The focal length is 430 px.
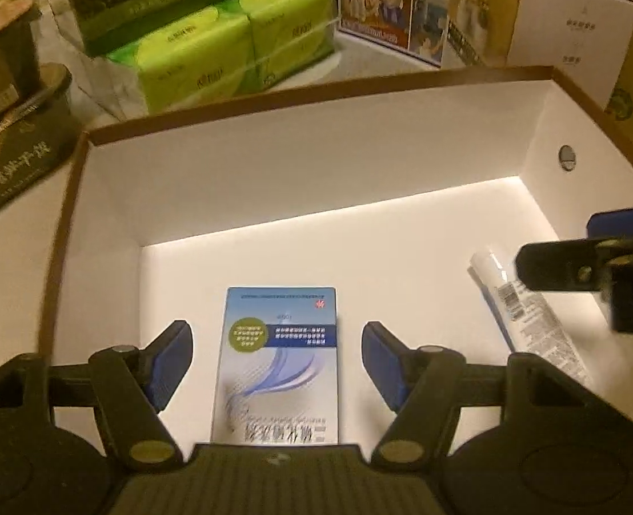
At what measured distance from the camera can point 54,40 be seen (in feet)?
1.216

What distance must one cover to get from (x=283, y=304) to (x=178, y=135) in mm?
122

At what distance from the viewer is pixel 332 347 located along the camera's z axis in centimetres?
23.1

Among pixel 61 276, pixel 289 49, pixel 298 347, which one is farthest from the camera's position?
pixel 289 49

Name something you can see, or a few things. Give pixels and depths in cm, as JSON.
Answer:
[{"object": "white tube", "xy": [529, 321], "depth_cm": 25.9}, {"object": "wide box", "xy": [317, 98], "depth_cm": 25.1}, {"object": "blue-and-white carton", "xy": [280, 355], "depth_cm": 22.7}]

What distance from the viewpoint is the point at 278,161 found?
0.283 m

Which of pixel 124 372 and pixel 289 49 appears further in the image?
pixel 289 49

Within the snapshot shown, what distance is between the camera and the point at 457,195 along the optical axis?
34.7 centimetres

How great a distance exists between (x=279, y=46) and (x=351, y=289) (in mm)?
283

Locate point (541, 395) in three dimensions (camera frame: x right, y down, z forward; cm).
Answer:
(5.1, 3.1, 8.2)

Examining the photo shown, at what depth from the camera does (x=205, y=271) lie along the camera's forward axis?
308 millimetres

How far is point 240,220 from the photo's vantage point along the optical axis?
1.055 ft

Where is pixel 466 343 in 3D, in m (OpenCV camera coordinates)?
(0.102, 0.058, 0.273)

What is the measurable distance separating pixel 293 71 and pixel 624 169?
37.2cm

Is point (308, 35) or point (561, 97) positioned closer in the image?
point (561, 97)

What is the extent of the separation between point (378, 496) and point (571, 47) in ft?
1.174

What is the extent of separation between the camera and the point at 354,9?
495mm

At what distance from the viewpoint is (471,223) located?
13.03 inches
